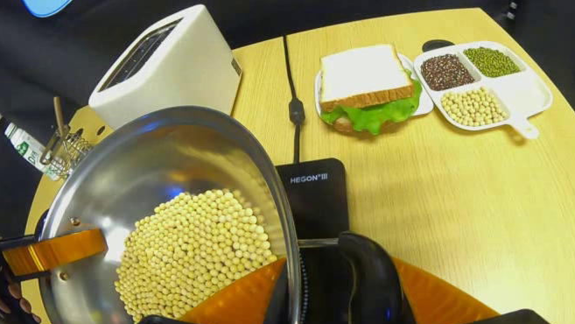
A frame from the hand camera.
Estimate the camera's range to the spot at pixel x=432, y=157.
A: 0.157 m B: 0.252 m
Answer:
B
Estimate the camera's range to the spot at pixel x=378, y=284.
A: 0.101 m B: 0.161 m C: 0.259 m
Answer:
A
Estimate the camera's range to the spot at pixel x=162, y=252.
A: 0.207 m B: 0.112 m
Answer:
A
Estimate the camera's range to the spot at pixel x=150, y=299.
A: 0.279 m B: 0.184 m C: 0.121 m D: 0.079 m
Answer:
B
Estimate the camera's range to the spot at pixel x=217, y=33.
A: 0.831 m B: 0.179 m C: 0.386 m D: 0.083 m
Answer:
C
